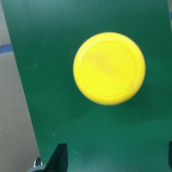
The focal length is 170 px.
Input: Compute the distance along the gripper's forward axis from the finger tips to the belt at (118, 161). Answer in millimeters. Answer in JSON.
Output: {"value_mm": 11}
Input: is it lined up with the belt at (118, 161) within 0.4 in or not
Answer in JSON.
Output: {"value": false}
